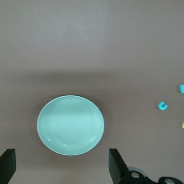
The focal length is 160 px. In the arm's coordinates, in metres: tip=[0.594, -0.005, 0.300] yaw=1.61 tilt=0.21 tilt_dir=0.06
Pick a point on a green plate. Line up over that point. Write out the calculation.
Green plate: pixel (70, 124)
Where the gripper would land: (68, 82)
Error right in the image ≈ 0.004 m
Error up in the image ≈ -0.133 m
Image right, in the arm's axes = (cos(yaw), sin(yaw)) = (cos(1.61), sin(1.61)) = (-0.039, 0.999)
Image up, in the arm's axes = (-sin(yaw), cos(yaw)) = (-0.999, -0.039)
Move = error right × image right + error up × image up = 0.004 × (-0.039, 0.999) + (-0.133) × (-0.999, -0.039) = (0.133, 0.009) m
New position = tip + move = (0.594, -0.005) + (0.133, 0.009) = (0.727, 0.004) m
Length of the move = √(0.133² + 0.009²) = 0.133 m
Already lined up (within 0.02 m)? 0.133 ≥ 0.02, so no
